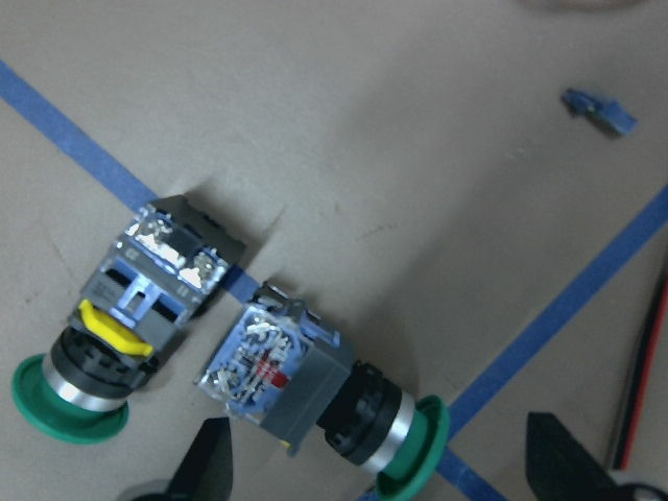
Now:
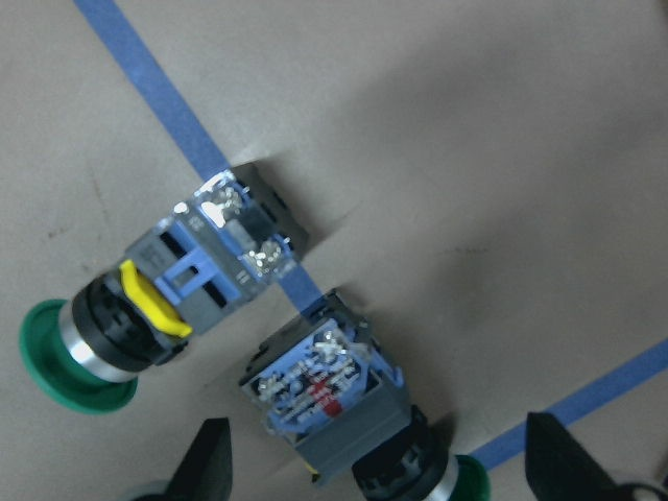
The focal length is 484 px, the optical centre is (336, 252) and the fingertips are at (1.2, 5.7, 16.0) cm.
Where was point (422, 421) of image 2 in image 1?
[374, 374]
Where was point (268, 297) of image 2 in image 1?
[226, 309]
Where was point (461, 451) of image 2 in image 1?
[427, 398]
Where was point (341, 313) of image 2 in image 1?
[270, 298]
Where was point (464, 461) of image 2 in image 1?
[428, 402]
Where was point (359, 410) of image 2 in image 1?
[301, 374]
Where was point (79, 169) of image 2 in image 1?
[39, 238]
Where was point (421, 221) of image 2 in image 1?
[342, 212]
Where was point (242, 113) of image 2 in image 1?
[164, 155]
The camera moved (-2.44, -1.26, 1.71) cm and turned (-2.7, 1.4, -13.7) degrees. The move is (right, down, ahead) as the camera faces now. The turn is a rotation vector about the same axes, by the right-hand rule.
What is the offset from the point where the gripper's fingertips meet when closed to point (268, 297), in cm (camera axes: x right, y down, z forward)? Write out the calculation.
In image 1: (226, 309)
Lens distortion: small
With the camera's turn undone = (226, 309) rotated by (2.7, -1.4, 13.7) degrees = (206, 257)
Shift in x = 206 - 268 = -62 px
Pixels from centre = 206 - 336 = -130 px
Depth = (focal length * move right - pixels from centre * move ahead) / shift = (484 * (-2.44) - (-130) * 1.71) / (-62) = (-1180.96 - (-222.3)) / (-62) = -958.66 / (-62) = 15.5 cm
Right of the camera = (x - centre x) * depth / focal length = (268 - 336) * 15.5 / 484 = -2.2 cm
Down from the camera = (y - centre y) * depth / focal length = (297 - 252) * 15.5 / 484 = 1.4 cm
From the fingertips = (right, down, depth) - fingertips = (-2.2, 1.4, 15.5) - (1.2, 5.7, 16.0) = (-3.4, -4.3, -0.5) cm
Between the fingers? no
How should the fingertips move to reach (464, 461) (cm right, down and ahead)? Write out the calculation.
In image 1: (428, 402)
Lens distortion: small
With the camera's turn undone = (428, 402) rotated by (2.7, -1.4, 13.7) degrees = (380, 393)
Shift in x = 380 - 464 = -84 px
Pixels from centre = 380 - 336 = 44 px
Depth = (focal length * move right - pixels from centre * move ahead) / shift = (484 * (-2.44) - 44 * 1.71) / (-84) = (-1180.96 - 75.24) / (-84) = -1256.2 / (-84) = 15.0 cm
Right of the camera = (x - centre x) * depth / focal length = (464 - 336) * 15.0 / 484 = 4.0 cm
Down from the camera = (y - centre y) * depth / focal length = (461 - 252) * 15.0 / 484 = 6.5 cm
From the fingertips = (right, down, depth) - fingertips = (4.0, 6.5, 15.0) - (1.2, 5.7, 16.0) = (2.8, 0.8, -1.0) cm
Between the fingers? maybe
